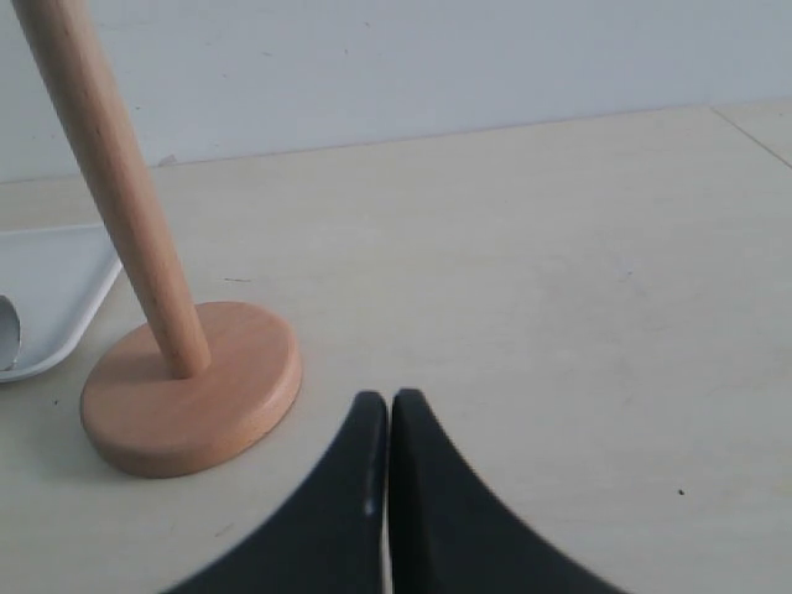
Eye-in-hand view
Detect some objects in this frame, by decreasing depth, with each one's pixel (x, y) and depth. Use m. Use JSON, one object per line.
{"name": "white tray", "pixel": [56, 280], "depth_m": 0.500}
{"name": "brown paper towel holder", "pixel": [189, 389], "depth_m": 0.351}

